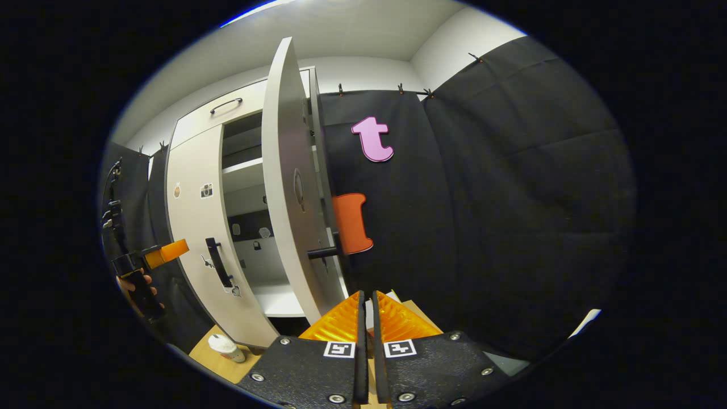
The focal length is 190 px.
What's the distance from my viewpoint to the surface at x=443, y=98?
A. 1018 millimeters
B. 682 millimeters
B

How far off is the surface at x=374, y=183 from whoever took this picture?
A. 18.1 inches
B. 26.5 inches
B

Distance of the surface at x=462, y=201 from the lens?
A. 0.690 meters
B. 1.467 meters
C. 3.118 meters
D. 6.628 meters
A

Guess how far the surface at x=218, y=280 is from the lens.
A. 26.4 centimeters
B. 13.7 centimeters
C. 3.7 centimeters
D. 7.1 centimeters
A

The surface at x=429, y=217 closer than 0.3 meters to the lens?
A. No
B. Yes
A

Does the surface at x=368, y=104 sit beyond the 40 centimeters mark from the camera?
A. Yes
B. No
A

